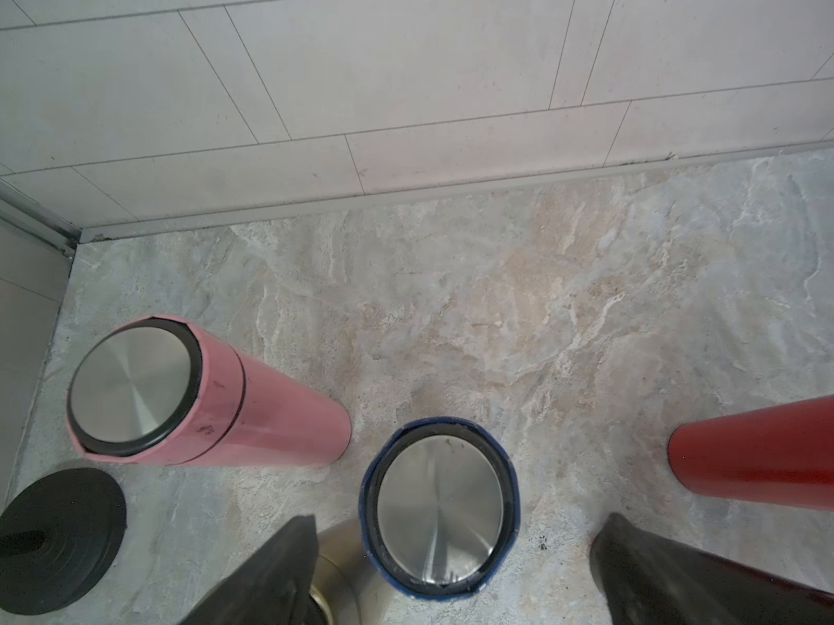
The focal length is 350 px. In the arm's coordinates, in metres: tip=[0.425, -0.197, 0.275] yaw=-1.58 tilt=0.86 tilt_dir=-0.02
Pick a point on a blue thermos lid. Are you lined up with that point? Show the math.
Blue thermos lid: at (439, 503)
Spot straight below the gripper: (457, 512)
Offset right in the picture ≈ -0.007 m
Offset up in the picture ≈ 0.003 m
Picture right, in the arm's axes = (cos(yaw), sin(yaw)) = (cos(-1.58), sin(-1.58)) = (-0.009, -1.000)
Picture up, in the arm's axes = (-sin(yaw), cos(yaw)) = (1.000, -0.009)
Move = offset right × picture right + offset up × picture up = -0.007 × (-0.009, -1.000) + 0.003 × (1.000, -0.009) = (0.003, 0.007) m
Target = tip + move = (0.425, -0.197) + (0.003, 0.007) = (0.428, -0.190) m
Length of the move = √(0.003² + 0.007²) = 0.008 m
Lined up (within 0.02 m)? 0.008 < 0.02, so yes
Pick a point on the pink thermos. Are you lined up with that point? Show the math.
Pink thermos: at (209, 401)
Spot straight below the gripper: (457, 512)
Offset right in the picture ≈ -0.112 m
Offset up in the picture ≈ 0.043 m
Picture right, in the arm's axes = (cos(yaw), sin(yaw)) = (cos(-1.58), sin(-1.58)) = (-0.009, -1.000)
Picture up, in the arm's axes = (-sin(yaw), cos(yaw)) = (1.000, -0.009)
Move = offset right × picture right + offset up × picture up = -0.112 × (-0.009, -1.000) + 0.043 × (1.000, -0.009) = (0.044, 0.112) m
Target = tip + move = (0.425, -0.197) + (0.044, 0.112) = (0.469, -0.085) m
Length of the move = √(0.044² + 0.112²) = 0.120 m
Lined up (within 0.02 m)? 0.120 ≥ 0.02, so no
